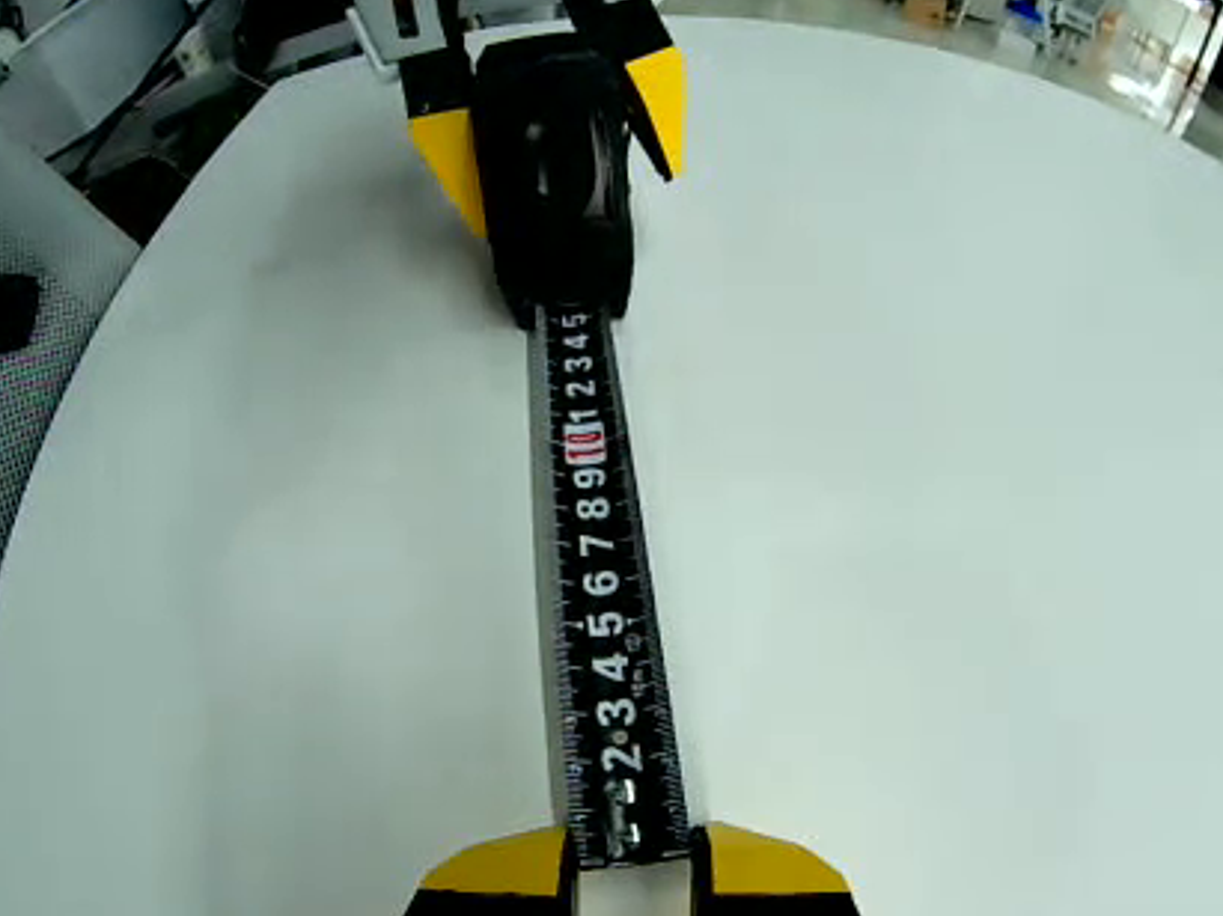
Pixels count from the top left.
(1) What does the black numbered blade measure across, in inches?
Solution: 0.9
(2) Camera distance of the black numbered blade, in inches?
Solution: 5.1
